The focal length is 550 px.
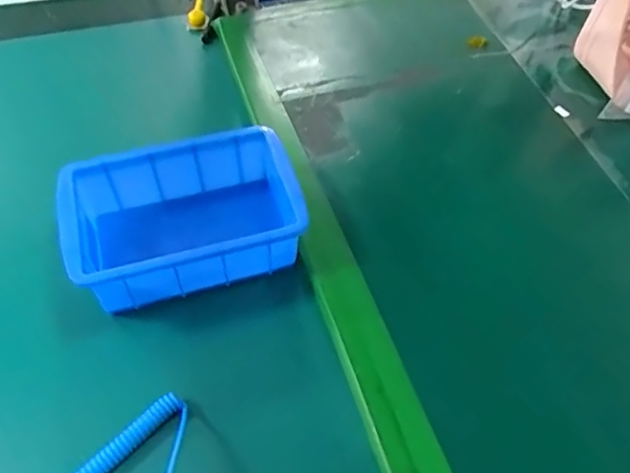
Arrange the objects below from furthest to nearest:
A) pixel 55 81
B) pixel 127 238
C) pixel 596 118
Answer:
pixel 55 81
pixel 596 118
pixel 127 238

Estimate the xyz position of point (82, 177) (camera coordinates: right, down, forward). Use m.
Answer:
(-0.148, -0.038, 0.351)

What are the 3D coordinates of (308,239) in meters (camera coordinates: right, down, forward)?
(-0.004, 0.002, 0.383)

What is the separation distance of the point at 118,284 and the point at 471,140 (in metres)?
0.355

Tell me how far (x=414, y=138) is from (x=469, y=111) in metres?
0.060

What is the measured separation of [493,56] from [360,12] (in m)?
0.141

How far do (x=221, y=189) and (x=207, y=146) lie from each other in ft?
0.140

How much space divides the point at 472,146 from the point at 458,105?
0.042 m

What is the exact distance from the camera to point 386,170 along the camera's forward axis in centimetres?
49.6

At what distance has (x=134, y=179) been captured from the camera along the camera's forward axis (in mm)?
377

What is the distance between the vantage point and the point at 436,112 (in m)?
0.512

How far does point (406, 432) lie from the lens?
305 millimetres

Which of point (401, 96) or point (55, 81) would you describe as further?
point (55, 81)

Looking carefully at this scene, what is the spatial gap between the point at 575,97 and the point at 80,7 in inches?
17.03

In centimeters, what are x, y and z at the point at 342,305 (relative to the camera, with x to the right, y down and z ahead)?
(1.8, 4.5, 35.7)

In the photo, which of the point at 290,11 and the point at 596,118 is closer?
the point at 596,118

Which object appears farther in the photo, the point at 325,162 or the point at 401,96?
the point at 401,96

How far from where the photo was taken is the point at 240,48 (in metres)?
0.532

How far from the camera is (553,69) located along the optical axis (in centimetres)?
48.5

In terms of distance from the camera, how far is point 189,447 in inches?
12.26

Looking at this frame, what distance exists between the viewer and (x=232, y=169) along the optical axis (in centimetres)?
40.1

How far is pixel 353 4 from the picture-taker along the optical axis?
0.544 meters

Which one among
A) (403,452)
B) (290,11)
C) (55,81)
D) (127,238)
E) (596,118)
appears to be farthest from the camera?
(55,81)
